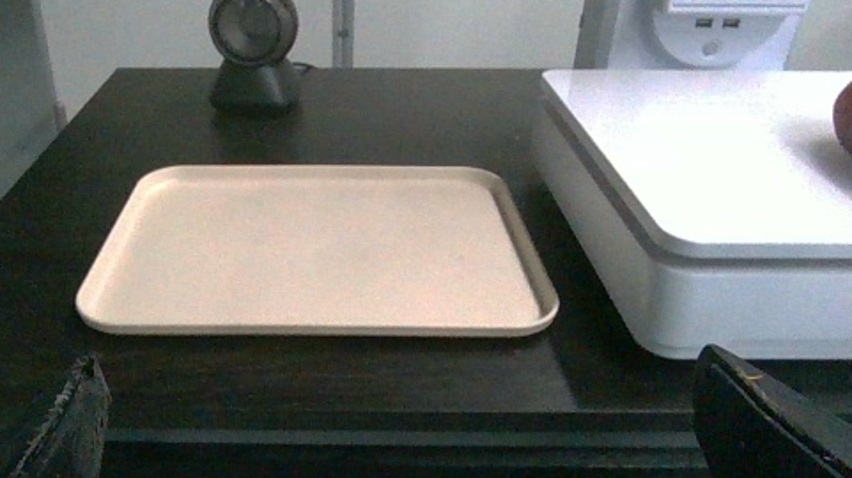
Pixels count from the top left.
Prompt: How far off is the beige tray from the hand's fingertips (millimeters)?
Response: 421 mm

